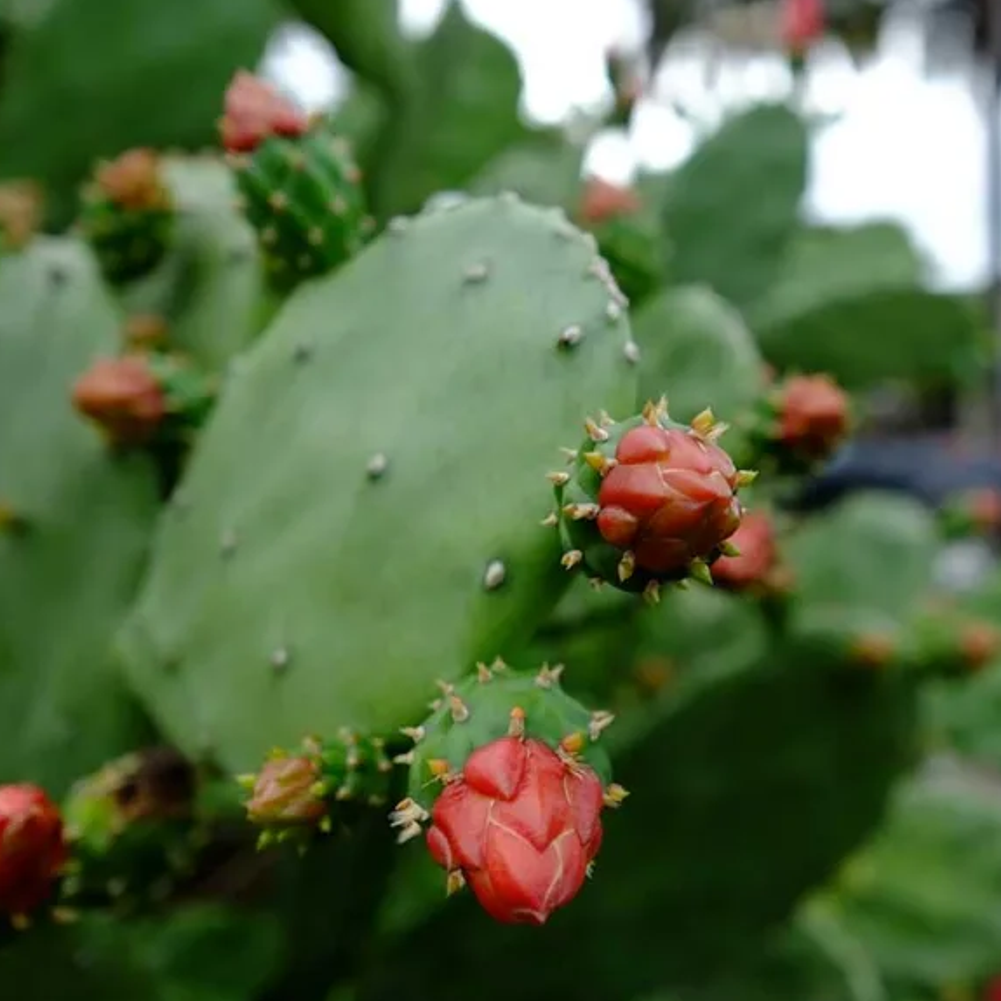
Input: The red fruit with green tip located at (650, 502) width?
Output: 30 millimetres
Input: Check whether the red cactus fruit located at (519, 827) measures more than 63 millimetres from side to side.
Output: no
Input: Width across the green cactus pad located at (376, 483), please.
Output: 78 millimetres
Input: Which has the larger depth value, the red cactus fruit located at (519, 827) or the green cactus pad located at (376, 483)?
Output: the green cactus pad
